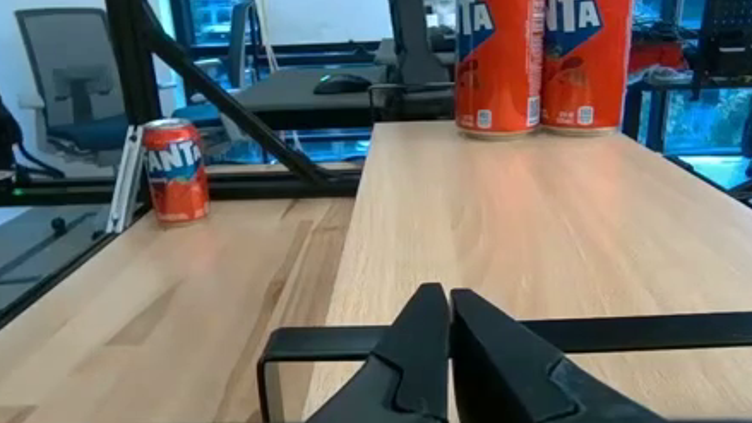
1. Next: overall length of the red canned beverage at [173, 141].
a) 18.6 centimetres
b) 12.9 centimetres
b
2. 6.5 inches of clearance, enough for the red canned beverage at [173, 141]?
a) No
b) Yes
b
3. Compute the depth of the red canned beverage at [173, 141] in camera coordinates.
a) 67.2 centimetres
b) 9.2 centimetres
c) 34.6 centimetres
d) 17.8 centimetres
a
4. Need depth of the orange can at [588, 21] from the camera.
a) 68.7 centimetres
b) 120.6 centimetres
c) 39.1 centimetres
c
